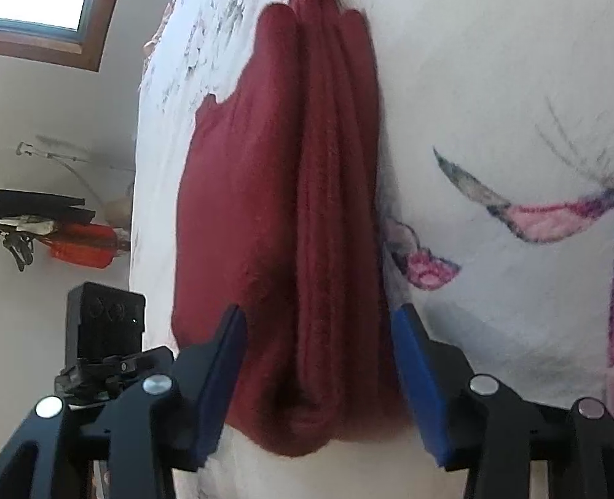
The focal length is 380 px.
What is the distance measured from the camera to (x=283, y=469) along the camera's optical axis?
0.699ft

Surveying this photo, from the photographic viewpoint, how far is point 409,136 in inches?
5.75

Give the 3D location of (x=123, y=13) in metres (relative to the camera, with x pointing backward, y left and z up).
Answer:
(-1.589, 1.026, 1.262)

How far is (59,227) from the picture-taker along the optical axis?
2.010 metres

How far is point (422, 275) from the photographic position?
5.34 inches

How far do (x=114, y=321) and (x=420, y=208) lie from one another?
316 mm

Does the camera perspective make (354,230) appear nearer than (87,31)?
Yes

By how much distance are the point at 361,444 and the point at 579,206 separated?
0.431ft

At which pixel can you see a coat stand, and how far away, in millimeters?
(29, 224), 1850 millimeters

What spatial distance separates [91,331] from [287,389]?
0.813 ft

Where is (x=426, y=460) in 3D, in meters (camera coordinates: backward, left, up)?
(-0.122, -0.044, -0.081)

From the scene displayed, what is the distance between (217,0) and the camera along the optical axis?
2.020 feet

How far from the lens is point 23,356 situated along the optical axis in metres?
1.872

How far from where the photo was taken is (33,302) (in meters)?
2.007

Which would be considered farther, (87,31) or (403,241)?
(87,31)

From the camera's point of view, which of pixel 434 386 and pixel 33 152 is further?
pixel 33 152

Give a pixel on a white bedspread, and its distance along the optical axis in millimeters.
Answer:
[533, 23], 93 millimeters

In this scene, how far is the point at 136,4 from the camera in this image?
1.554m

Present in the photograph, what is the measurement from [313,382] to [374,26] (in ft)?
0.564
